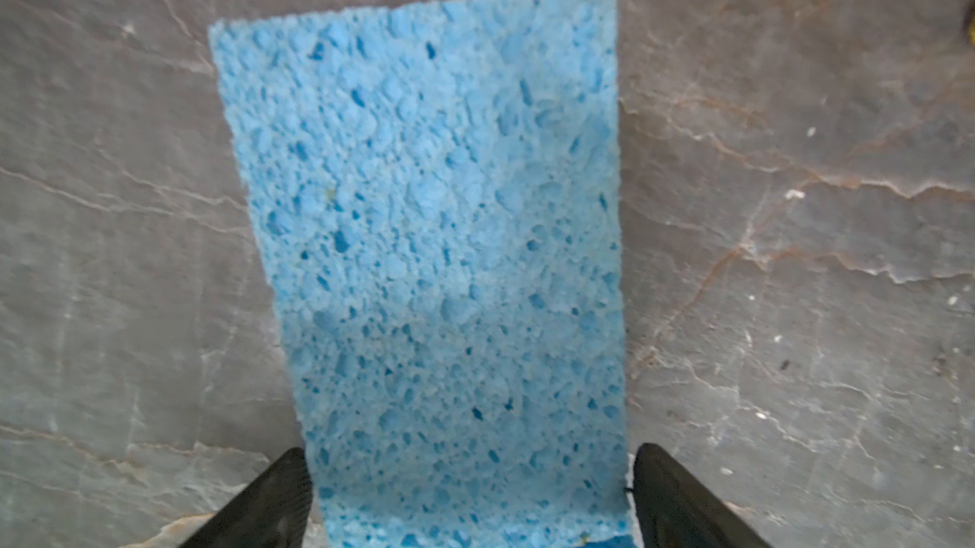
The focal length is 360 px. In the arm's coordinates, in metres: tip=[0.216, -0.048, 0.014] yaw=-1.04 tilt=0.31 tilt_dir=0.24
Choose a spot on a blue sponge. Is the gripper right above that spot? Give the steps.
Blue sponge: at (425, 124)
Spot straight below the gripper: (473, 473)
Error right in the picture ≈ -0.011 m
Error up in the picture ≈ 0.081 m
Picture right, in the arm's axes = (cos(yaw), sin(yaw)) = (cos(-1.04), sin(-1.04)) = (0.506, -0.862)
Picture up, in the arm's axes = (-sin(yaw), cos(yaw)) = (0.862, 0.506)
Move = error right * picture right + error up * picture up = -0.011 * (0.506, -0.862) + 0.081 * (0.862, 0.506) = (0.064, 0.050) m
Target = tip + move = (0.216, -0.048) + (0.064, 0.050) = (0.280, 0.002) m
Length of the move = sqrt(0.064^2 + 0.050^2) = 0.081 m
Lined up (within 0.02 m)? 0.081 >= 0.02, so no
